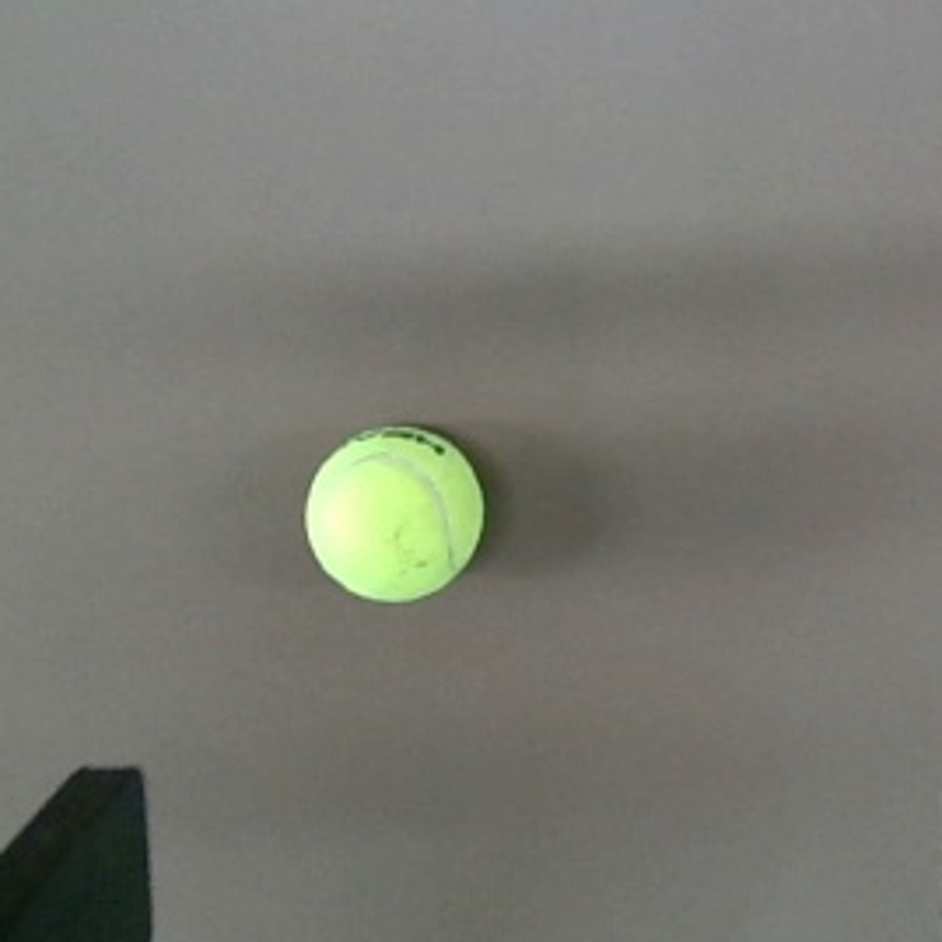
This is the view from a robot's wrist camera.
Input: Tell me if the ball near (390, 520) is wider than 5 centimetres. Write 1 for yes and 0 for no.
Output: 1
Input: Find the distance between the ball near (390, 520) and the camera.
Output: 48.1 centimetres
